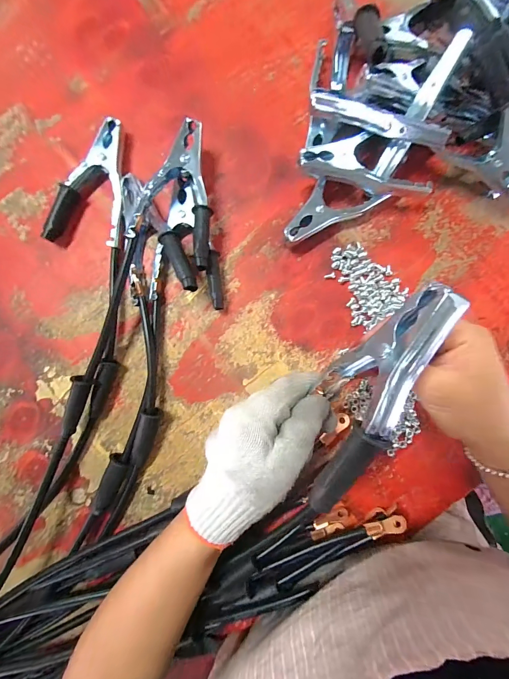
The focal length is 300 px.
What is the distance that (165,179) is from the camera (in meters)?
0.315

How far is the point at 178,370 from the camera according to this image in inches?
13.20

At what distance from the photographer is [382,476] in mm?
330

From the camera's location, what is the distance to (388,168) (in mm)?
309

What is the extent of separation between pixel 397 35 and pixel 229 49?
18.4 centimetres

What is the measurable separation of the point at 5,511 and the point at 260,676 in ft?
1.057

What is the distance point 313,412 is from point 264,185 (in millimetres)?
257

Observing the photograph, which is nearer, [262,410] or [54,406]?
[262,410]

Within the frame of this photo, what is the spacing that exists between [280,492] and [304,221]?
0.252 meters

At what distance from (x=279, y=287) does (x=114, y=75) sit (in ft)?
1.026

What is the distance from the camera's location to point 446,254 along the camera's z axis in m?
0.337

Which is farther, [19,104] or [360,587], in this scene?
[19,104]

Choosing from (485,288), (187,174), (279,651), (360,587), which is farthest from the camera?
(485,288)

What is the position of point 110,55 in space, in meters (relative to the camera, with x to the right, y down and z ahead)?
(-0.168, -0.330, 0.353)

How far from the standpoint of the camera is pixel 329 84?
1.114 feet

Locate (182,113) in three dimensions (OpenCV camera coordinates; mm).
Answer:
(-83, -260, 349)

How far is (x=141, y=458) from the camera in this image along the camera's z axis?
0.319 m

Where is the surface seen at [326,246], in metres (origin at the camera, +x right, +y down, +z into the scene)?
(0.081, -0.105, 0.340)

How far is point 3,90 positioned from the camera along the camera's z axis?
344 mm

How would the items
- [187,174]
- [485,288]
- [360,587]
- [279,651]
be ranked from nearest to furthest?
[279,651] < [360,587] < [187,174] < [485,288]

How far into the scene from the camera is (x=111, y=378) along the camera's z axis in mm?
326

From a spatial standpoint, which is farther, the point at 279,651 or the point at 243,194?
the point at 243,194

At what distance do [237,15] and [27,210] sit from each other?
32.9cm
